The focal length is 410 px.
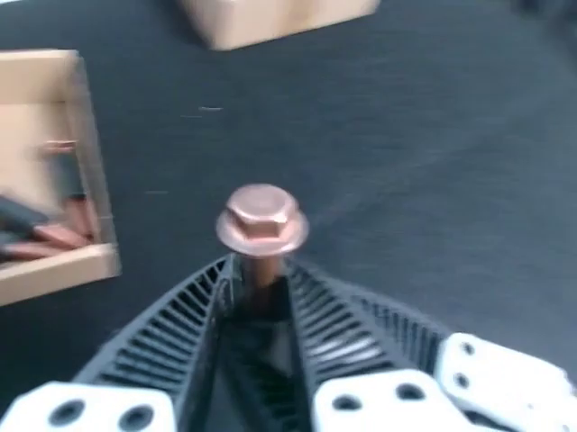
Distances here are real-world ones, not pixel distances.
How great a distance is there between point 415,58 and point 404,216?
178 millimetres

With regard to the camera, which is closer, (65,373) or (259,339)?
(259,339)

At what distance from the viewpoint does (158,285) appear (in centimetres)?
24.9

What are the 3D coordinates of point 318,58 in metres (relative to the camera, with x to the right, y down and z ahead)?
(0.026, -0.140, 0.369)

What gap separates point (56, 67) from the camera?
272 millimetres

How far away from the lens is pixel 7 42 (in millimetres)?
326

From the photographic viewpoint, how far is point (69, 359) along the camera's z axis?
22.3 cm

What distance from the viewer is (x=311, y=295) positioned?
0.356 feet

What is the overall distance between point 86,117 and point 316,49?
0.675 feet

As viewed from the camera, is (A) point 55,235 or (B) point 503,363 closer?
(B) point 503,363

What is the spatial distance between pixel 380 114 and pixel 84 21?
26.6 centimetres

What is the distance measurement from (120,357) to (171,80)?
287 mm

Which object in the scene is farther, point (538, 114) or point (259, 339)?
point (538, 114)

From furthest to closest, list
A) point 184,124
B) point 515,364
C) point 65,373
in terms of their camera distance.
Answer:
point 184,124
point 65,373
point 515,364

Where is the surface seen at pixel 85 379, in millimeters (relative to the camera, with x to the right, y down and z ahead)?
(-40, 32, 80)

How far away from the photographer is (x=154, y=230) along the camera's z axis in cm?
26.6

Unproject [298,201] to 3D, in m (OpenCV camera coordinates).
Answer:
(0.007, -0.009, 0.293)

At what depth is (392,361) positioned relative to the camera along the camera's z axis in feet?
0.283

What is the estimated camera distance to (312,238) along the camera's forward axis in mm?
280

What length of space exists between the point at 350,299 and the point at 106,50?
325mm

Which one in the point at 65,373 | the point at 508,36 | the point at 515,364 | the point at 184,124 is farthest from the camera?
the point at 508,36

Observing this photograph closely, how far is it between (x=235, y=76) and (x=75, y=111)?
12.7 centimetres

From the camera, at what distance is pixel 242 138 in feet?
1.027
